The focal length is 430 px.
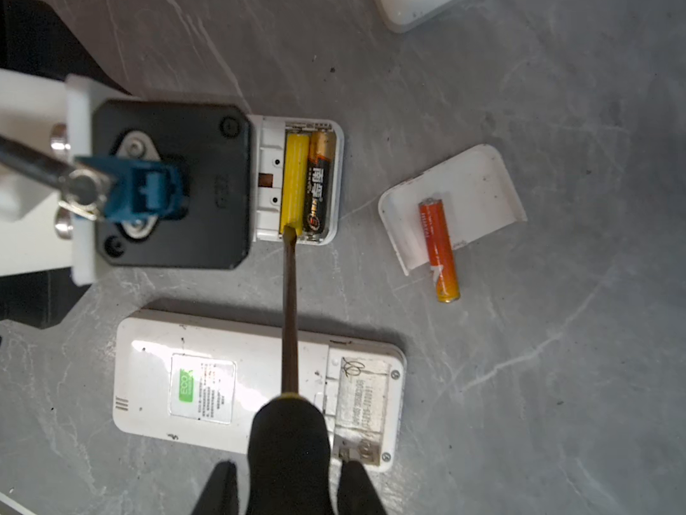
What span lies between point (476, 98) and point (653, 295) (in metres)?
0.111

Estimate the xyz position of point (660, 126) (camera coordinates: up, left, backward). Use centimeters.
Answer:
(5.2, -13.3, -19.9)

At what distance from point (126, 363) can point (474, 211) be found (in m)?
0.175

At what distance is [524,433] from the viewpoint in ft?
0.706

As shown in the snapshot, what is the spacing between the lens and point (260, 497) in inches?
3.01

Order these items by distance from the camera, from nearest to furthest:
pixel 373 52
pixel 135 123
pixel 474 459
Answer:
pixel 135 123 < pixel 373 52 < pixel 474 459

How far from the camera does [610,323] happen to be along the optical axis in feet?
0.685

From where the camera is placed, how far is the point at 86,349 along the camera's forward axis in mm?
214

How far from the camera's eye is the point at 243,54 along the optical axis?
0.644 feet

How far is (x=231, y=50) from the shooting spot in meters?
0.196

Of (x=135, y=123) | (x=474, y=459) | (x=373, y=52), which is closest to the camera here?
(x=135, y=123)

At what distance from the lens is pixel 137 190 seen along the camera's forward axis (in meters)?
0.064

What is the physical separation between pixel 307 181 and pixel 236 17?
3.25 inches

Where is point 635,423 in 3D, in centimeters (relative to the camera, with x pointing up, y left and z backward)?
(-6.9, -12.8, -21.4)

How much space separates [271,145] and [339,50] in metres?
0.052

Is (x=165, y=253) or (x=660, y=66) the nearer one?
(x=165, y=253)

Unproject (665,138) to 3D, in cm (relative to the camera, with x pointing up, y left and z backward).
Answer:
(4.8, -13.5, -20.0)

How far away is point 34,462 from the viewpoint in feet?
0.727

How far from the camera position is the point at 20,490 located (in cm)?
22.3

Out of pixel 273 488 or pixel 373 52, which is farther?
pixel 373 52

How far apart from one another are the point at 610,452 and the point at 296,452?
0.620ft

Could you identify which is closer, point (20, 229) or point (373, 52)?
point (20, 229)
